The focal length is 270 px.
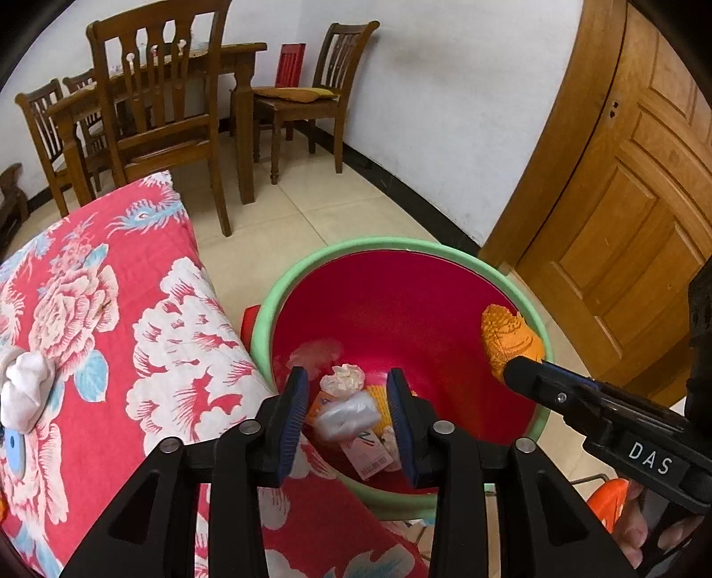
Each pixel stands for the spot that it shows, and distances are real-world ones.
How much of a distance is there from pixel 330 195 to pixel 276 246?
470mm

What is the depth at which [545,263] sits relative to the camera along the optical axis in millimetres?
986

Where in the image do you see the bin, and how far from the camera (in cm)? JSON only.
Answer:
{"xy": [312, 267], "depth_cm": 23.6}

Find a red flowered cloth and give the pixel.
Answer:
(111, 311)

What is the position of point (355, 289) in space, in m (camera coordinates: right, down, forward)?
(0.006, -0.016, 0.295)

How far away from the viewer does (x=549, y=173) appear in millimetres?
662

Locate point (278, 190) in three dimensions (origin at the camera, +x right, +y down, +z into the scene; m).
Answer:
(-0.361, -0.572, 1.265)

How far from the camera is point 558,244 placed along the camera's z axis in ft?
2.951

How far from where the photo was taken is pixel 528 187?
0.731 metres

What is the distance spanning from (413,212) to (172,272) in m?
1.245

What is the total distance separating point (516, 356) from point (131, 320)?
0.773ft

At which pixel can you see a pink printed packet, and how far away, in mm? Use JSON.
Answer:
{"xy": [367, 454], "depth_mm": 314}

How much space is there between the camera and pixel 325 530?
94 mm

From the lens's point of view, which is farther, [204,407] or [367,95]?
[367,95]

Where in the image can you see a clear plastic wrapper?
(349, 416)

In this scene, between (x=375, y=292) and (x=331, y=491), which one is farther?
(x=375, y=292)

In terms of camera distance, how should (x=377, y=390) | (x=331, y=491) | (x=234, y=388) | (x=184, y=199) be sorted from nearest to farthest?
(x=331, y=491)
(x=234, y=388)
(x=377, y=390)
(x=184, y=199)

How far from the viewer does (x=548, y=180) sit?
0.694 m

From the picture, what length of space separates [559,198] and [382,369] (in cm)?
103.8

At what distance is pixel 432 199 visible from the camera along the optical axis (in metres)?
1.139

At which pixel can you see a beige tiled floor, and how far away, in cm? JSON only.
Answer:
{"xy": [312, 214], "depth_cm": 117.4}

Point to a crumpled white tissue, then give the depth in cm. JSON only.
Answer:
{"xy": [343, 378], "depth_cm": 39.3}

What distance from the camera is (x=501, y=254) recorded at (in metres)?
0.959
